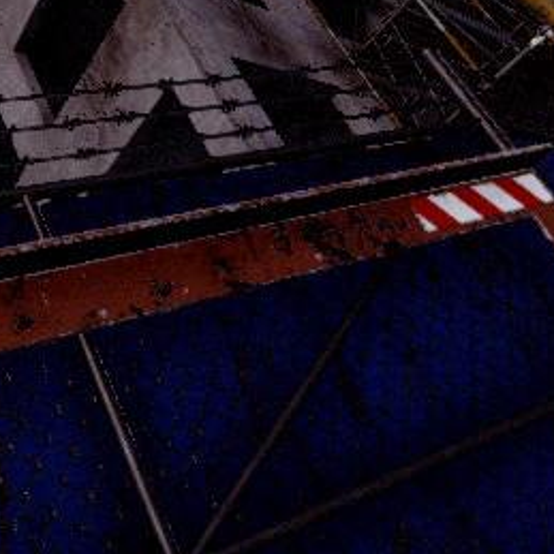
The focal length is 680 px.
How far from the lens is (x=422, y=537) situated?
6.35ft

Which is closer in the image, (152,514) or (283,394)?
(152,514)

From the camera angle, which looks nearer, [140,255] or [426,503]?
[140,255]

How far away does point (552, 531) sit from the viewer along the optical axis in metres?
2.12

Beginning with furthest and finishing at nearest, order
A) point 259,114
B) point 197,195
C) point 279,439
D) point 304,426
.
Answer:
point 259,114 → point 197,195 → point 304,426 → point 279,439

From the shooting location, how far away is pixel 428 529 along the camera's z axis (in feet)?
6.42

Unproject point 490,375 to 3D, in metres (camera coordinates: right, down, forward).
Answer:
(0.67, 0.32, 2.37)

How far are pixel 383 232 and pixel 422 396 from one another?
0.55 meters

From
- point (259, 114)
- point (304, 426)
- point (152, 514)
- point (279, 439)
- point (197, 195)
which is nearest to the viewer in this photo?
point (152, 514)

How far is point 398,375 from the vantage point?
217cm

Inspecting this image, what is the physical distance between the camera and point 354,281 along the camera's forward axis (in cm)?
236

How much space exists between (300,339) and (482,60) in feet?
48.9

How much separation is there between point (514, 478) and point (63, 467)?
1343 millimetres

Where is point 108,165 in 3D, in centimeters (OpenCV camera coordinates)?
(-286, -185, 1113)

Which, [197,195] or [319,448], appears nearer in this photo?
[319,448]

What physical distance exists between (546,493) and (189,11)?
9635 millimetres

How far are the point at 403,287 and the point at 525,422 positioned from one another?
0.56 metres

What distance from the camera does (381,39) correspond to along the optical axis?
12989 millimetres

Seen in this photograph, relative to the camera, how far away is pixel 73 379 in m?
1.76

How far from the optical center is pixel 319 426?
199cm

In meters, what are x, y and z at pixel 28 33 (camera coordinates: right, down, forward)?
(-4.91, -4.79, 12.88)

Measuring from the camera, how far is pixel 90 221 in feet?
6.74

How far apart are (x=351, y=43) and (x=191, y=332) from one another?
44.6ft
